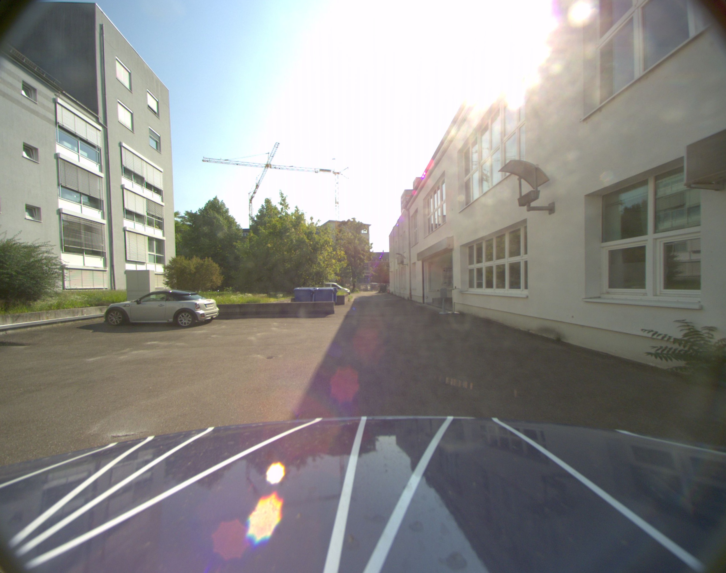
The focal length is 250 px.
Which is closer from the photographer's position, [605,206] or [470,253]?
[605,206]

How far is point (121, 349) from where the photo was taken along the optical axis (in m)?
6.91

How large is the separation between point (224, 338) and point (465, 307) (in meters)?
9.38

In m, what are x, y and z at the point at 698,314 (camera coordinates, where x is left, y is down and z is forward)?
(-4.55, 0.35, 3.47)

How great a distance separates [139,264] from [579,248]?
2658 cm

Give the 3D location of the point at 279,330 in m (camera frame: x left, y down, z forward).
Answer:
(3.08, 1.49, 9.28)

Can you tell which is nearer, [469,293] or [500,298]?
[500,298]

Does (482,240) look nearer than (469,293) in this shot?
Yes

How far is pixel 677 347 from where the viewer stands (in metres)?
3.63

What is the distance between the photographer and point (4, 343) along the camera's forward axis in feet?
23.1

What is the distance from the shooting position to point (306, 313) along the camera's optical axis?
1194 cm

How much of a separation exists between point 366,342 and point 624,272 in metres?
5.80

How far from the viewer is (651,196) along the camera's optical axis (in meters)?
4.17

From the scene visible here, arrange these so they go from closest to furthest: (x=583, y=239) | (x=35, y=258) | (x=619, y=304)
(x=619, y=304), (x=583, y=239), (x=35, y=258)

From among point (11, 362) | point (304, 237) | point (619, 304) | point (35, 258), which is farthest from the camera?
point (304, 237)

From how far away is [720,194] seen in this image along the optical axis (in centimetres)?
312

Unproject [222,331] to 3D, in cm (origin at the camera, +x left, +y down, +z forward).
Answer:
(514, 154, 921)

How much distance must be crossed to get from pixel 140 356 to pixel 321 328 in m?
5.13

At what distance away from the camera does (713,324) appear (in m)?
3.24

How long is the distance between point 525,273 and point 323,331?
6621 mm

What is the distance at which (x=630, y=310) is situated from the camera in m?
4.54

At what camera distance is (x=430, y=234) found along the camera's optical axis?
18.2 metres

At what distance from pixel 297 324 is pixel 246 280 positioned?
40.1 ft
